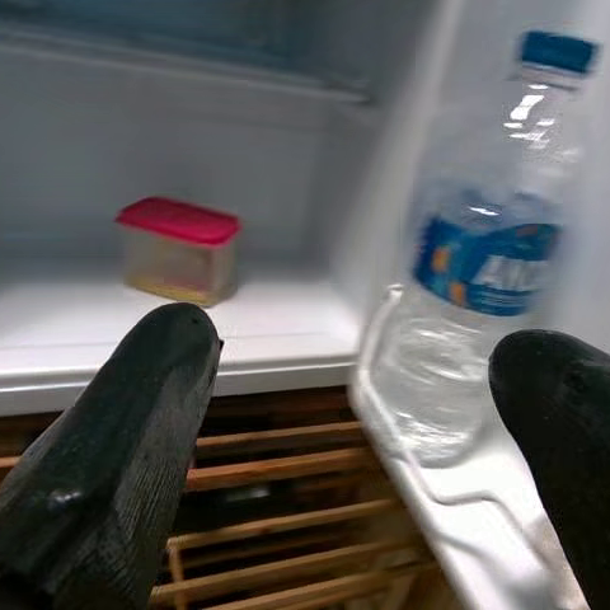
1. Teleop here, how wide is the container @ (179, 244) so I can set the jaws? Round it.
9 cm
